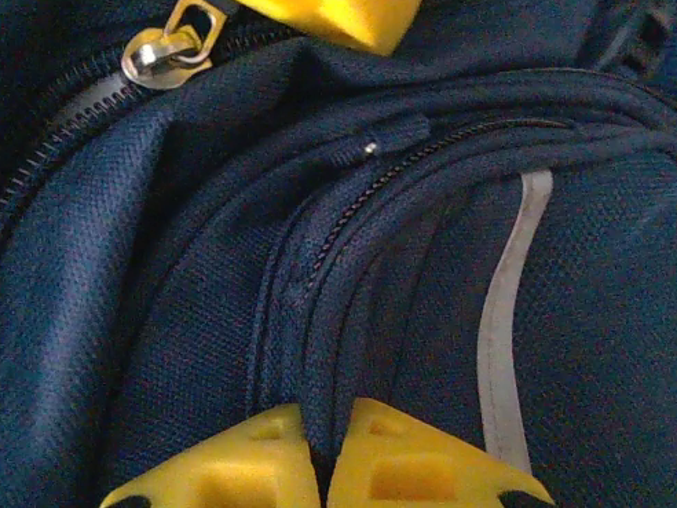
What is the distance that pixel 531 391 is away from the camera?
0.123 metres

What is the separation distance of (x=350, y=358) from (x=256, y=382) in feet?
0.070

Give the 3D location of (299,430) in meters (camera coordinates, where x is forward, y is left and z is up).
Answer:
(0.082, 0.006, -0.026)

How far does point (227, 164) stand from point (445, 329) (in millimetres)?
57

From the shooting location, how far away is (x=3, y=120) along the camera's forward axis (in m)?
0.072

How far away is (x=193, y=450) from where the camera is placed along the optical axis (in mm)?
74

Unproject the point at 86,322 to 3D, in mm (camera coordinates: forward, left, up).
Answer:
(73, 35, -10)

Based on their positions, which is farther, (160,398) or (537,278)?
(537,278)

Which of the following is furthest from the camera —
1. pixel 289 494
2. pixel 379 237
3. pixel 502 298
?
pixel 502 298

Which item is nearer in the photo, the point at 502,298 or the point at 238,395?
the point at 238,395

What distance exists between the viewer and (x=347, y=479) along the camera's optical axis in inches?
2.65

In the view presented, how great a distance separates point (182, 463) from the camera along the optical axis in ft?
0.233

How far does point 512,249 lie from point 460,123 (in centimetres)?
3.2

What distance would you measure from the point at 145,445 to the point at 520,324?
83 mm

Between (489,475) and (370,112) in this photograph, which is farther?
(370,112)

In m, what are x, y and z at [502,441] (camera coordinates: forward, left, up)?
(0.115, -0.034, -0.039)

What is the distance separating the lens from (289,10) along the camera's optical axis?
0.242 feet

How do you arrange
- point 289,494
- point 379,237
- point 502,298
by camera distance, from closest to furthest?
point 289,494 → point 379,237 → point 502,298

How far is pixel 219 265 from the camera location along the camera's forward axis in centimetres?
9.7

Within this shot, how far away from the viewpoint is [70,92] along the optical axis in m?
0.075

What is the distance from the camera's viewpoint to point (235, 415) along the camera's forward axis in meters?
0.098

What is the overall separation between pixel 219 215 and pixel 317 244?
0.064 ft

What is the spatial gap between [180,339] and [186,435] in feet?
0.058
